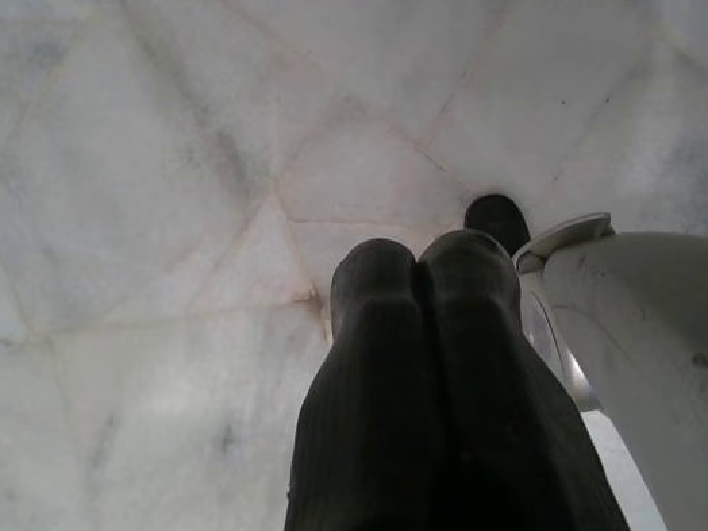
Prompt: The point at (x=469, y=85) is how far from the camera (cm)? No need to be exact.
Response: Around 58 cm

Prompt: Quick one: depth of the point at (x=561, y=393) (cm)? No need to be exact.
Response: Around 7 cm

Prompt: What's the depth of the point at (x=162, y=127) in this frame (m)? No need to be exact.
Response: Around 0.64 m

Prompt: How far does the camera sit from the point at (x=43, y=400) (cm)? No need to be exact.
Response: Around 73 cm

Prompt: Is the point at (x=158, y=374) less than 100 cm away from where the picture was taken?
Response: Yes

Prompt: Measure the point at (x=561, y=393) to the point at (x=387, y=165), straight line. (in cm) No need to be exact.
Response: Around 55 cm

